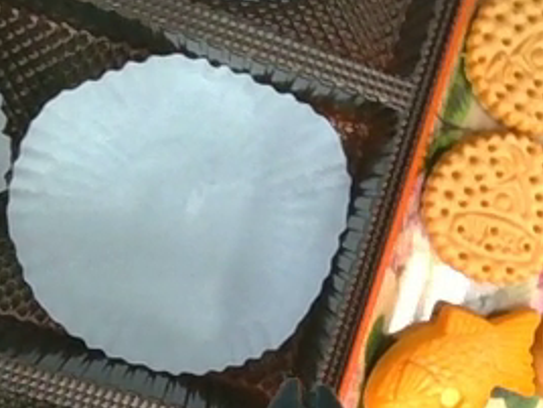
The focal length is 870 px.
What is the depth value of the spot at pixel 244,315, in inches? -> 10.6
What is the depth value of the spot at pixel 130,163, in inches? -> 10.8
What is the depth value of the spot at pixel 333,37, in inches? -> 10.4
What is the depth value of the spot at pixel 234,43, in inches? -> 9.6
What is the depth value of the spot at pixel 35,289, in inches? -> 10.5
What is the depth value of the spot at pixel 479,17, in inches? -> 10.6
